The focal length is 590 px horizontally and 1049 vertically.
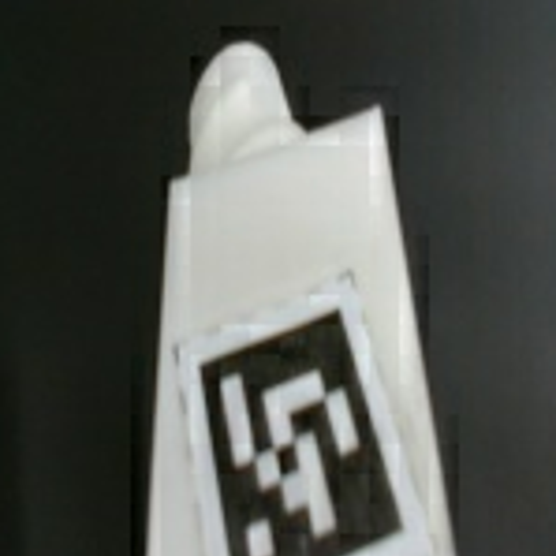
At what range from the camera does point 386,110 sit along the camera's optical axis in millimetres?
187

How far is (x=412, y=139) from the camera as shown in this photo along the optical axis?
185mm

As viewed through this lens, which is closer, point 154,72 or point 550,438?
point 550,438

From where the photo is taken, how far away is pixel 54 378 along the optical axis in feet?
0.568

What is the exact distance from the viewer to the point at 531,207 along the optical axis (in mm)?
180

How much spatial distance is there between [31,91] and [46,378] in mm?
56

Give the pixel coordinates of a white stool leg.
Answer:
[281, 326]

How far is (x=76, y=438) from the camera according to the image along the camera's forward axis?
0.170m

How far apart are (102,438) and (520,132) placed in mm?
136

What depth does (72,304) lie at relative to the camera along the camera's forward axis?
0.177 m

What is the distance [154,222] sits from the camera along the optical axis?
182 mm

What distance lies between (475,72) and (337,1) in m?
0.045

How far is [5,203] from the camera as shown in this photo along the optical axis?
0.604 ft

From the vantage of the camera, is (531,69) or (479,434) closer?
(479,434)

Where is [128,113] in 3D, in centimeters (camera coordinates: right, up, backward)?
(-4.8, 3.0, -18.9)

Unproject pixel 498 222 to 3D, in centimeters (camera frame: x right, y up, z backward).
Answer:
(6.6, 0.9, -17.9)

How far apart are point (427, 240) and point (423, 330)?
16mm
